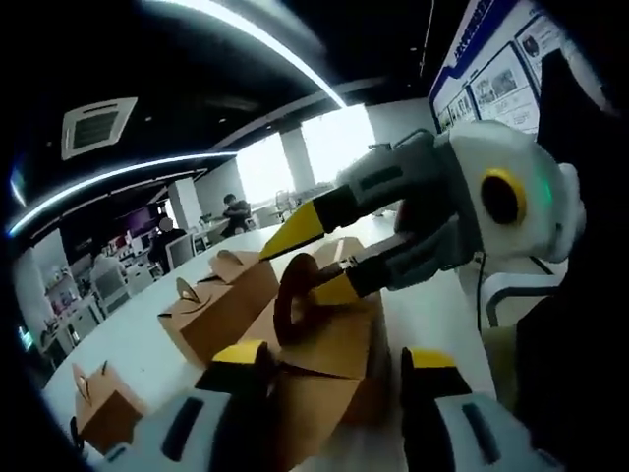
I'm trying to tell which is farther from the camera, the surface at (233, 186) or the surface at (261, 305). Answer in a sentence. The surface at (233, 186) sits farther back.
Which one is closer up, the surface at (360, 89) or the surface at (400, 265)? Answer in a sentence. The nearer one is the surface at (400, 265).
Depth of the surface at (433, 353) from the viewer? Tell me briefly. About 0.3 feet.
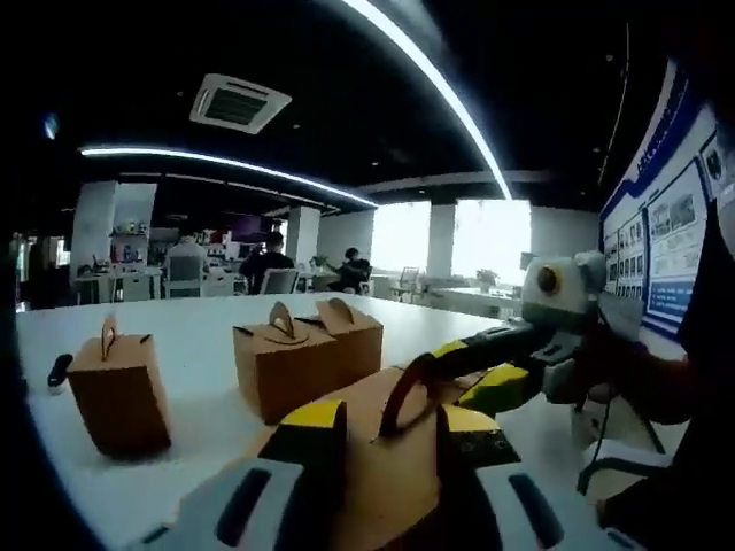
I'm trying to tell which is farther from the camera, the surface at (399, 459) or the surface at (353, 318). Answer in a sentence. The surface at (353, 318) sits farther back.
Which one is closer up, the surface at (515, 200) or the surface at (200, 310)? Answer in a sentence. The nearer one is the surface at (200, 310).
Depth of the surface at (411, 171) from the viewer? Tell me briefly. About 13.0 feet.
